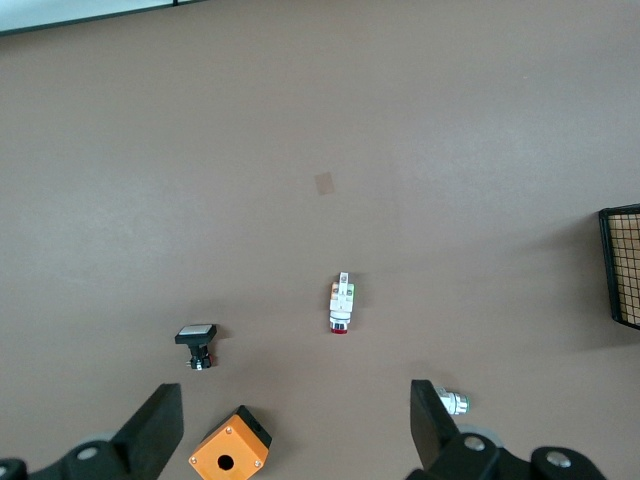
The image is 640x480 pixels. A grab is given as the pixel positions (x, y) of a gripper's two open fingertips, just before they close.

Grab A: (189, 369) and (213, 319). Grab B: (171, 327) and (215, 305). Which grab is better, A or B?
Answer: A

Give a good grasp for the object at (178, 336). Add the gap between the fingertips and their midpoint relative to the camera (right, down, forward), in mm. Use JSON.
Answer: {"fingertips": [[175, 331], [221, 345]], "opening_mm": 70, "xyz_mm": [-181, 136, 558]}

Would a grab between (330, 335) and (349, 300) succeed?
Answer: No

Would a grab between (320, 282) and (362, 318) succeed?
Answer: Yes

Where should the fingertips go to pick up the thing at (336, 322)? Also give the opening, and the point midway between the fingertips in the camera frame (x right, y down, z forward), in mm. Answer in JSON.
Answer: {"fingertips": [[324, 301], [359, 302]], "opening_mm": 50, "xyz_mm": [27, 81, 544]}

